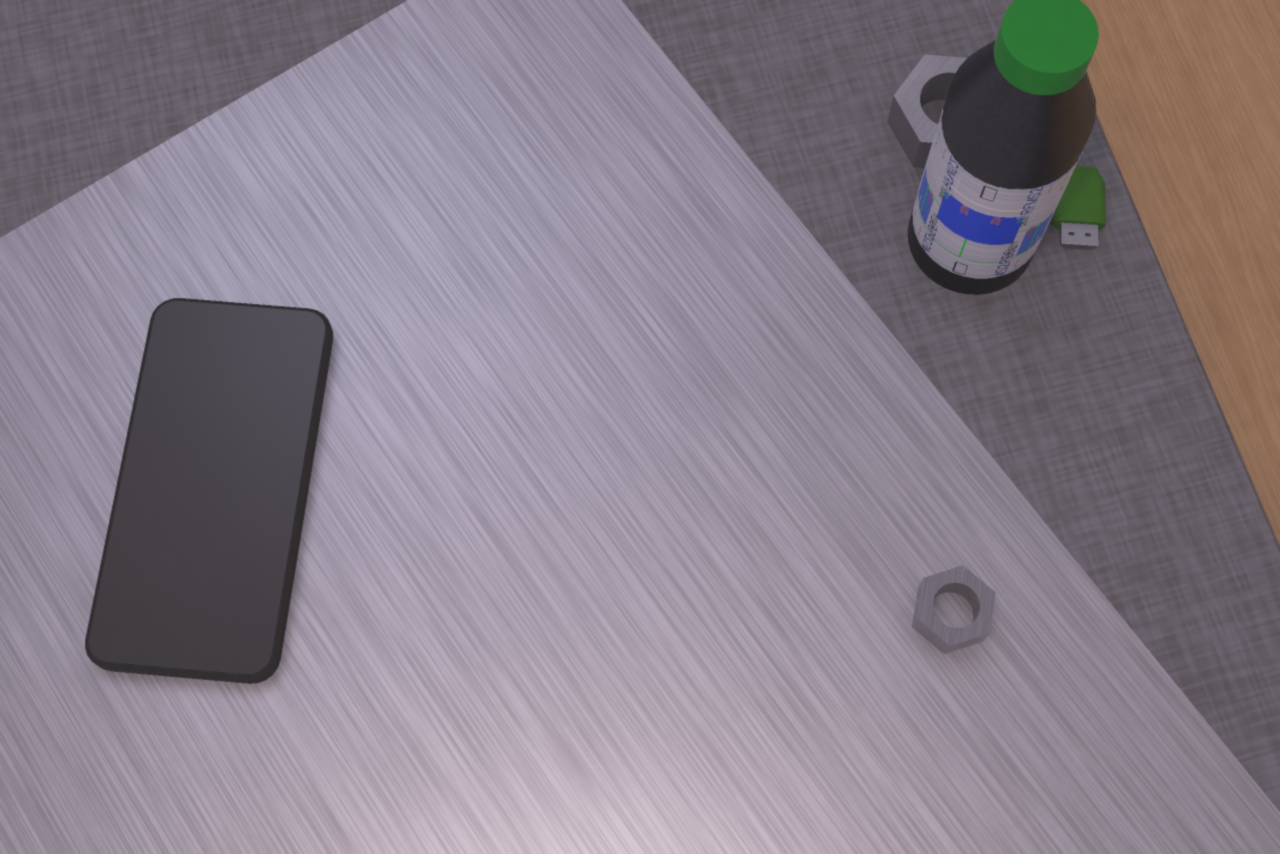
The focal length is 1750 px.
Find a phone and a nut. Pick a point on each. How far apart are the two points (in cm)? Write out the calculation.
Phone: pixel (211, 492), depth ≈ 63.3 cm
Nut: pixel (962, 587), depth ≈ 61.7 cm
Gap across the image ≈ 27.1 cm
Depth gap = 63.3 - 61.7 = 1.6 cm
Distance = √(gap across the image² + depth gap²) = √(27.1² + 1.6²) = 27.1 cm
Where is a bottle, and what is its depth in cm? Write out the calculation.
Position in the image: (1005, 147)
Edges: (939, 121), (1076, 164)
Apparent span = √((1076 - 939)² + (164 - 121)²) = 144 px
True span ≈ 4.7 cm
Depth = focal length × true span / apparent span = 1750 × 4.7 / 144 = 57.1 cm
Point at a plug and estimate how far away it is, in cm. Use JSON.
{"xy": [1081, 210], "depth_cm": 66.9}
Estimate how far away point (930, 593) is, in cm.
61.2
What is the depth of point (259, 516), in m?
0.630
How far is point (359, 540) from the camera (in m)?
0.635
